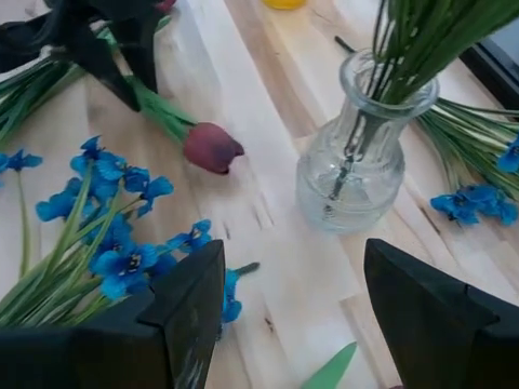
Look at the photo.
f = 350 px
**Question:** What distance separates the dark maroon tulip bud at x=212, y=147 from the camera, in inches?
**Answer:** About 10.8 in.

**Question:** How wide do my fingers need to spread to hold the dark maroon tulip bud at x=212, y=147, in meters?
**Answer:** About 0.044 m.

